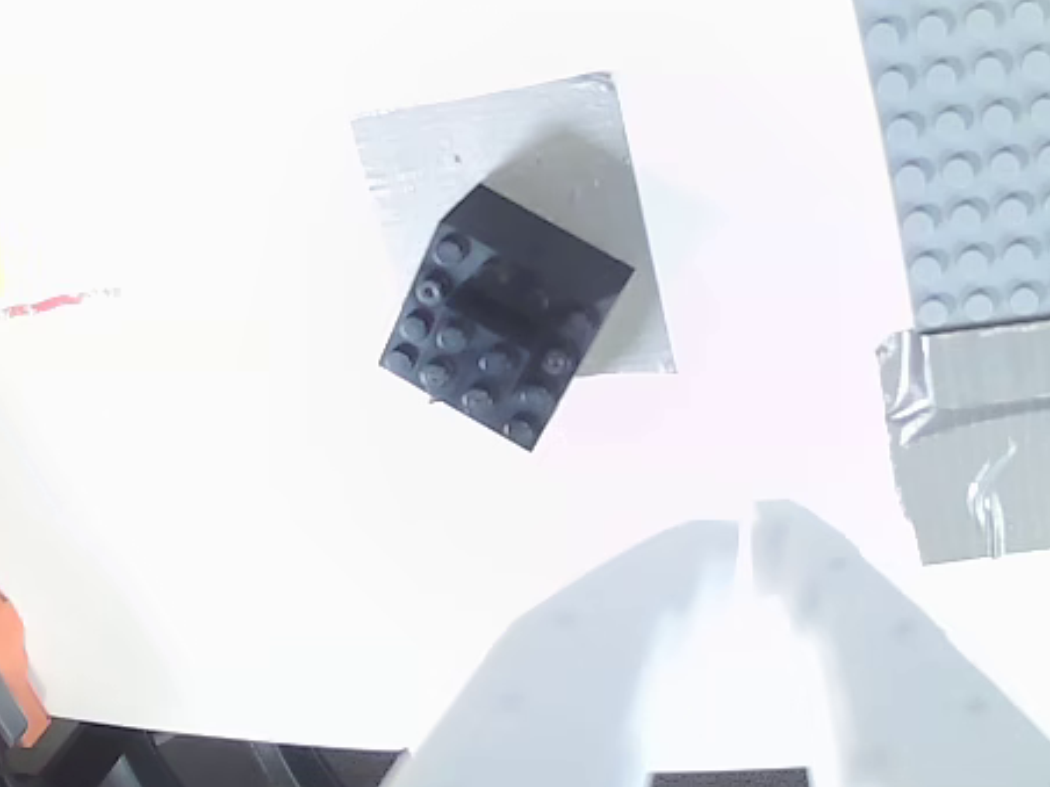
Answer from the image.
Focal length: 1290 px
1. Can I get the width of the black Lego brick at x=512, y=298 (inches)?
~1.2 inches
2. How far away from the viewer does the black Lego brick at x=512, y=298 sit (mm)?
~216 millimeters
